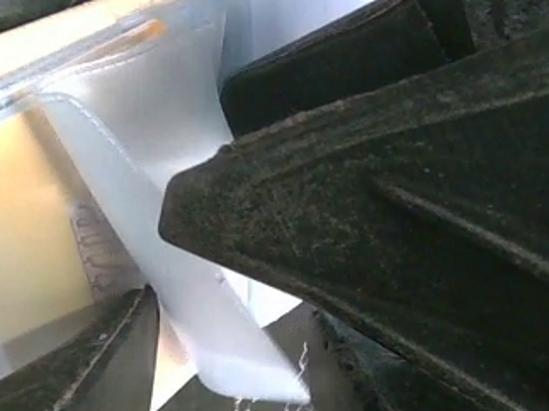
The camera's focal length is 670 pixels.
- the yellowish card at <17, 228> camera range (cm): 11.8
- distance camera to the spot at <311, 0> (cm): 15.8
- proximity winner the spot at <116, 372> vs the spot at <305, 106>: spot at <116, 372>
